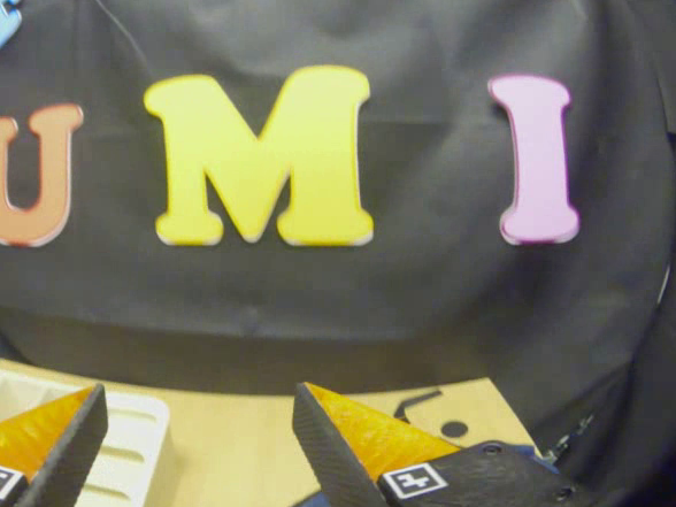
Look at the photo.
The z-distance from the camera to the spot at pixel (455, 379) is 75.4 centimeters.
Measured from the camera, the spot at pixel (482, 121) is 55.4 centimeters away.
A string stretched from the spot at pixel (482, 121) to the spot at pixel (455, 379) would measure 55.9 centimeters.
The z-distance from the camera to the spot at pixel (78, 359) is 63.9 centimeters.
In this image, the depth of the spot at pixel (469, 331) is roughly 68.4 centimeters.
